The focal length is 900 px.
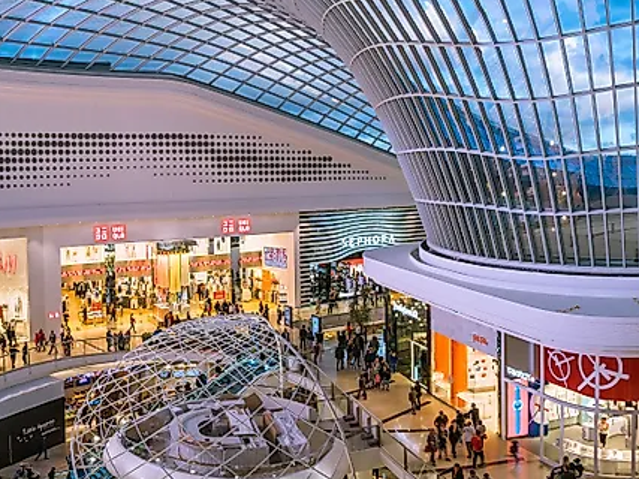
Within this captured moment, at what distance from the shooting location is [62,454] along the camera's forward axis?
34.8m

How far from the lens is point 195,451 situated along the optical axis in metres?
21.1

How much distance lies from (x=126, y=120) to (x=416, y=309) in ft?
57.6

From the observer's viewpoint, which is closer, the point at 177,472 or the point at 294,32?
the point at 177,472

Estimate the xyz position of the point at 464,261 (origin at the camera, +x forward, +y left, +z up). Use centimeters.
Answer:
(3403, -541, -81)

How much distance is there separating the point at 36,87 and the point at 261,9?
422 inches

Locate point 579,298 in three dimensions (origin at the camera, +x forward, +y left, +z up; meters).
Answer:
(28.00, -7.96, -1.81)

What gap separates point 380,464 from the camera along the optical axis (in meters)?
28.3

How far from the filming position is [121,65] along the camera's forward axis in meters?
45.3

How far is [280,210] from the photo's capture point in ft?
161

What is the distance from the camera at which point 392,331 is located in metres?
38.8

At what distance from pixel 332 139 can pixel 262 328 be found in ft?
93.4

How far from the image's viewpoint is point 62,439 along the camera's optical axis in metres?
35.9

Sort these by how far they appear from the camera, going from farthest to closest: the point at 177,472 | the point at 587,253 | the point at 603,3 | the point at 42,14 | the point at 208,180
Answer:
the point at 208,180, the point at 42,14, the point at 587,253, the point at 603,3, the point at 177,472

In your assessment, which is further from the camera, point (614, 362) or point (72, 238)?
point (72, 238)

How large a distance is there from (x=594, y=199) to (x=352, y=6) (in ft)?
32.3

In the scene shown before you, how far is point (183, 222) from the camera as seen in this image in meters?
45.9

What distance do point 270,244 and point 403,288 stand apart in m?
18.4

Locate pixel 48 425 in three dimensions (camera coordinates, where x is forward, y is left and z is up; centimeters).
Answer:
(3511, 1062, -730)

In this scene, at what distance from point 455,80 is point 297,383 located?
39.0 ft

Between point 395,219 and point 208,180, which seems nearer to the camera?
point 208,180

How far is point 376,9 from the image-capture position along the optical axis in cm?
2822

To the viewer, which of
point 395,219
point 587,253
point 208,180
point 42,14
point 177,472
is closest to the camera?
point 177,472
